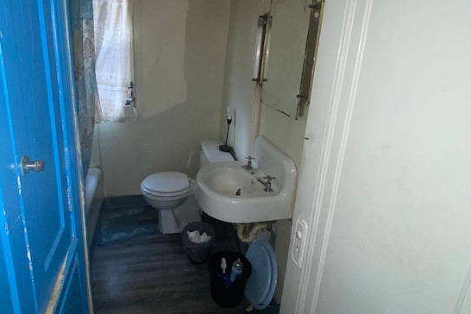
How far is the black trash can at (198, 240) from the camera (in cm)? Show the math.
Edges: (198, 221), (198, 264)
Real size ≈ 31.6 cm
Size in pixels = 264 - 221 = 43 px
Focal length ≈ 290 px
Depth = focal length * real size / size in pixels = 290 * 31.6 / 43 = 213.1 cm
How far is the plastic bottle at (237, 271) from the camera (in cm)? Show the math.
Edges: (238, 257), (235, 280)
Real size ≈ 13.9 cm
Size in pixels = sqrt((238 - 235)^2 + (280 - 257)^2) = 23 px
Depth = focal length * real size / size in pixels = 290 * 13.9 / 23 = 175.3 cm
